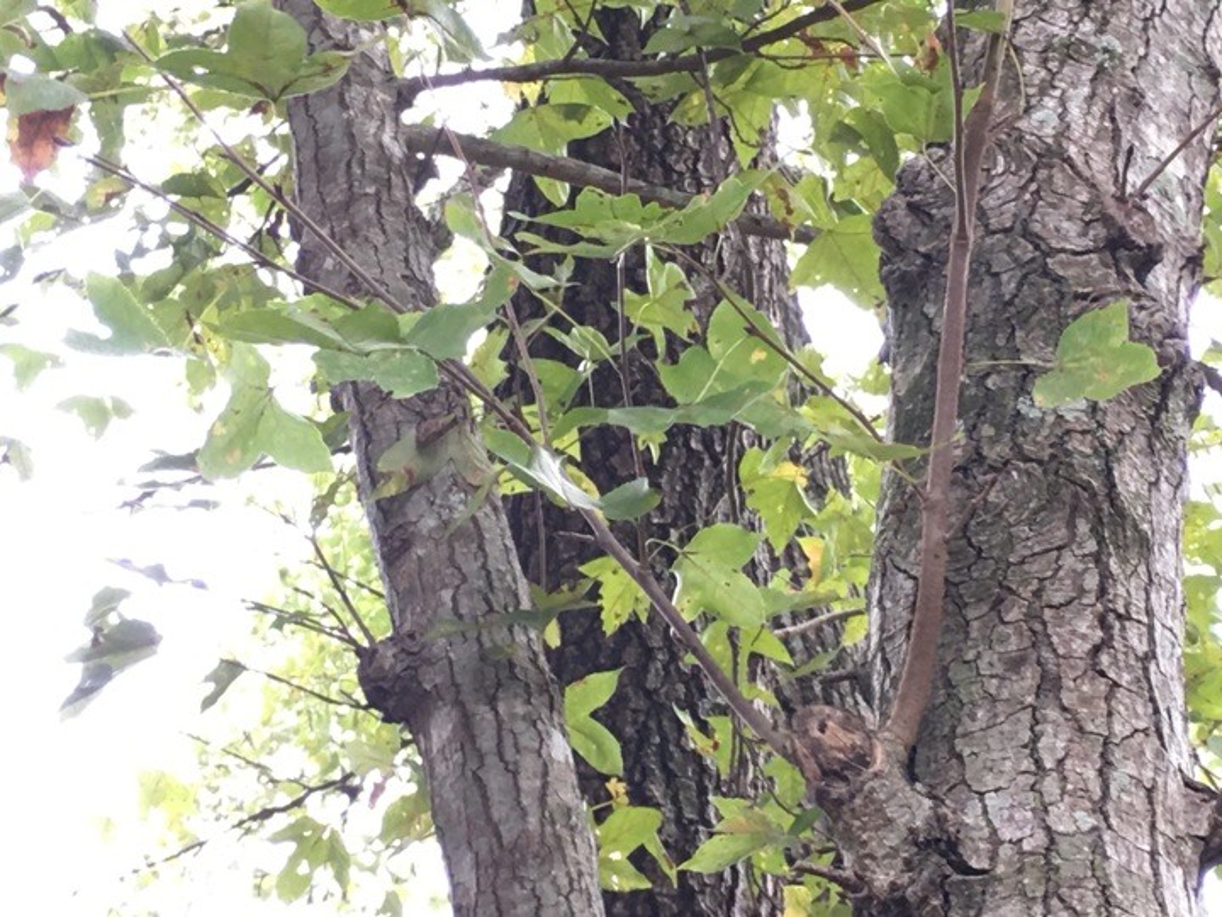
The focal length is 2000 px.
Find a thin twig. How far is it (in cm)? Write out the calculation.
Location: (526, 433)
Edge pixels: (129, 36), (791, 754)
Apparent span = √((791 - 129)² + (754 - 36)²) = 977 px
Physical span ≈ 67.4 cm
Depth = focal length · physical span / apparent span = 2000 · 67.4 / 977 = 138.0 cm
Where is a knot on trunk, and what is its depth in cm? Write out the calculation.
Location: (399, 676)
Edge pixels: (386, 719), (413, 634)
Apparent span = √((413 - 386)² + (719 - 634)²) = 89 px
Physical span ≈ 7.1 cm
Depth = focal length · physical span / apparent span = 2000 · 7.1 / 89 = 159.6 cm
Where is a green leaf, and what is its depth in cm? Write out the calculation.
Location: (279, 328)
Edge pixels: (214, 323), (341, 335)
Apparent span = √((341 - 214)² + (335 - 323)²) = 128 px
Physical span ≈ 7.9 cm
Depth = focal length · physical span / apparent span = 2000 · 7.9 / 128 = 123.4 cm
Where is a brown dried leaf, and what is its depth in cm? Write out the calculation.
Location: (38, 140)
Edge pixels: (17, 167), (68, 107)
Apparent span = √((68 - 17)² + (167 - 107)²) = 79 px
Physical span ≈ 6.3 cm
Depth = focal length · physical span / apparent span = 2000 · 6.3 / 79 = 159.5 cm
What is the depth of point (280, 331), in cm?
123.3
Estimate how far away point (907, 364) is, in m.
1.681
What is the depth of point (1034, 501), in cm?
153.4
